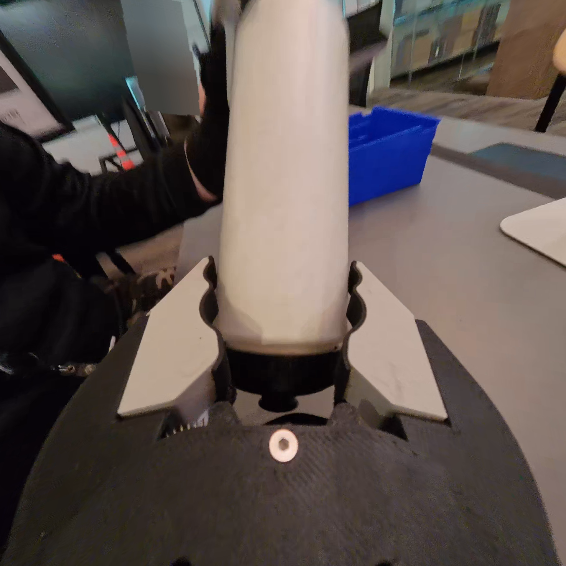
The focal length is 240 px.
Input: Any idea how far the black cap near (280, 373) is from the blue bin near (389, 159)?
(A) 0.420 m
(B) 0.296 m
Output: (A)
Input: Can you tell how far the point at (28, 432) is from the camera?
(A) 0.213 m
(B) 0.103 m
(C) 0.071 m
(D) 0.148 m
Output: (A)
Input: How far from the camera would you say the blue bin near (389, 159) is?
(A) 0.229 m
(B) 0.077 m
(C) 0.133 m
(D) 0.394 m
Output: (D)
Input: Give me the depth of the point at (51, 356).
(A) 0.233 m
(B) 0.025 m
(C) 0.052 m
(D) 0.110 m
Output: (A)
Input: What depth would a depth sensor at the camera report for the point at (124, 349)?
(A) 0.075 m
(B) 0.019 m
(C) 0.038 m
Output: (A)
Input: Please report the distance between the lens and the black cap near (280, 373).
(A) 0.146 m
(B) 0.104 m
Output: (B)
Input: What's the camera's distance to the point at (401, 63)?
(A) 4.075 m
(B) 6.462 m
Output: (A)
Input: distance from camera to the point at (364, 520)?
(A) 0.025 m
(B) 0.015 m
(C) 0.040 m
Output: (C)
